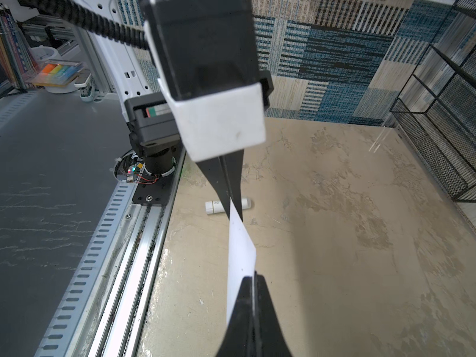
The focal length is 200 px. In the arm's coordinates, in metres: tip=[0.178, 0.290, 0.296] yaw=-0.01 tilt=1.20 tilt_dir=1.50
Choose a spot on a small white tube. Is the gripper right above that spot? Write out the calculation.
Small white tube: at (211, 208)
Spot straight below the gripper: (224, 344)
Offset right in the image ≈ -0.044 m
Offset up in the image ≈ 0.209 m
Image right, in the arm's axes = (cos(yaw), sin(yaw)) = (cos(-0.01), sin(-0.01)) = (1.000, -0.010)
Image up, in the arm's axes = (-sin(yaw), cos(yaw)) = (0.010, 1.000)
Move = offset right × image right + offset up × image up = -0.044 × (1.000, -0.010) + 0.209 × (0.010, 1.000) = (-0.042, 0.209) m
Target = tip + move = (0.178, 0.290) + (-0.042, 0.209) = (0.136, 0.499) m
Distance to move = √((-0.042)² + 0.209²) = 0.213 m
Lined up (within 0.02 m)? 0.213 ≥ 0.02, so no
